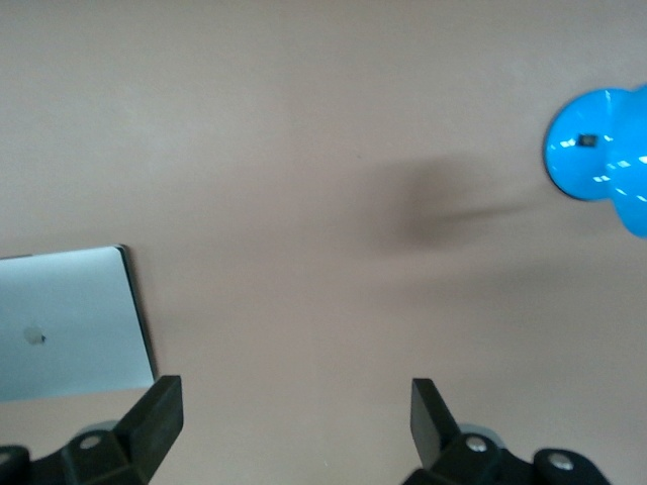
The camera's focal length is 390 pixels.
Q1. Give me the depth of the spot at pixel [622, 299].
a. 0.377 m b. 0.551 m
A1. b. 0.551 m

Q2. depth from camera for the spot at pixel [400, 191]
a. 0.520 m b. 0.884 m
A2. a. 0.520 m

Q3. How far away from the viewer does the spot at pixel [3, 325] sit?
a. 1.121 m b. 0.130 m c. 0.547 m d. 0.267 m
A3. c. 0.547 m

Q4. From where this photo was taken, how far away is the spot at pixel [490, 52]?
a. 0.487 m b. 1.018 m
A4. a. 0.487 m

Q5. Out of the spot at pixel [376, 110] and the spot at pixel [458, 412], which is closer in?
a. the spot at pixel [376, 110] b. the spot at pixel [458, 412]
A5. a. the spot at pixel [376, 110]

